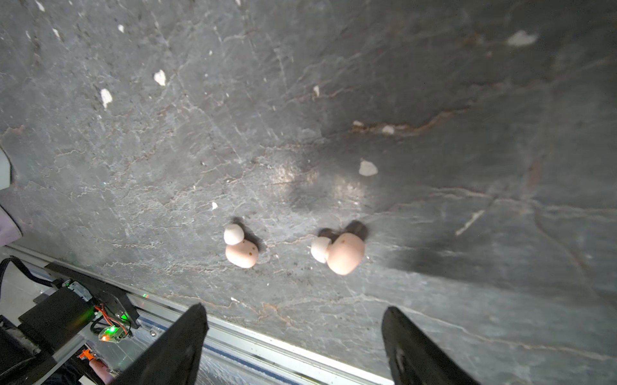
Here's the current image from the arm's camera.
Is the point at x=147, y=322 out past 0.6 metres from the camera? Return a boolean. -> false
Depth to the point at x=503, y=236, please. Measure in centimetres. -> approx. 8.6 centimetres
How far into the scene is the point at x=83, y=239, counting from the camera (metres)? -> approx. 0.256 metres
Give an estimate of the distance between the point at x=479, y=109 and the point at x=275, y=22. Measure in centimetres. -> approx. 7.8 centimetres
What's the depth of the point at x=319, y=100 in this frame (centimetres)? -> approx. 8.9 centimetres
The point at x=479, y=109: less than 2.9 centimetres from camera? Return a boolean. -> false
